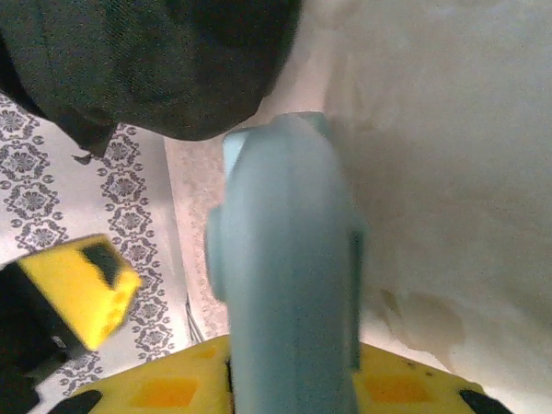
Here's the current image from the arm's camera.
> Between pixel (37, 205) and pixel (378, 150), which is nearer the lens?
Pixel (378, 150).
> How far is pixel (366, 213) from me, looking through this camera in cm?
14.7 centimeters.
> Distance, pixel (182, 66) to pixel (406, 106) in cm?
9.8 centimeters.
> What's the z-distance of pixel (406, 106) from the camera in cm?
11.8 centimeters.
